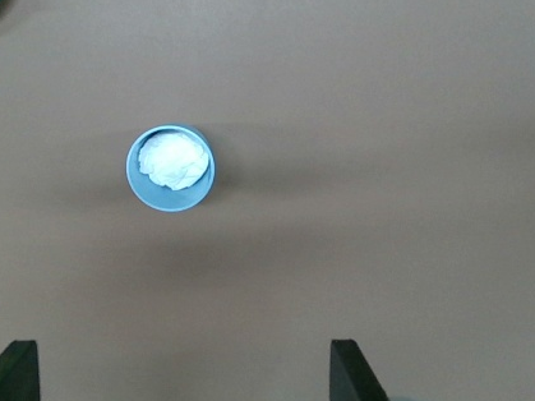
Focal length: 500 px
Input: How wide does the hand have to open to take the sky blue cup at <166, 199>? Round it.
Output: about 9 centimeters
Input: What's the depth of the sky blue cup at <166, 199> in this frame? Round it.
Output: about 51 centimeters
